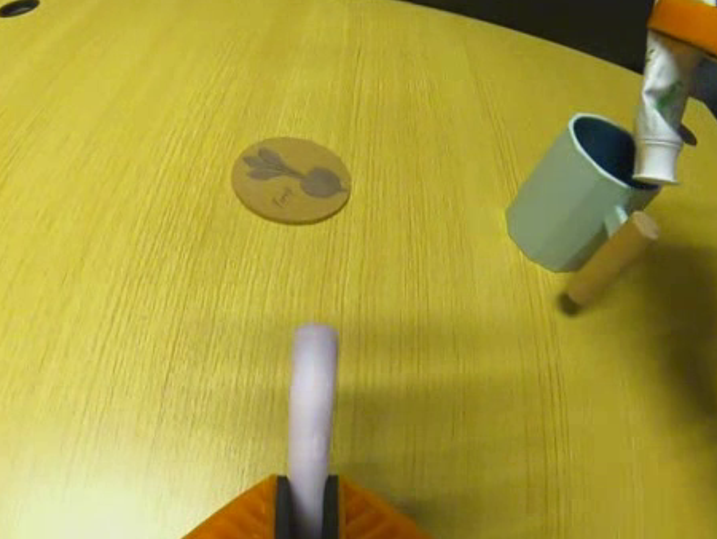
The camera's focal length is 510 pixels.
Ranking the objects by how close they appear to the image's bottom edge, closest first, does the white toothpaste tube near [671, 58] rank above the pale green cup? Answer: No
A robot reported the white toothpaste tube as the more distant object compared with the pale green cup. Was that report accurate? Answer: No
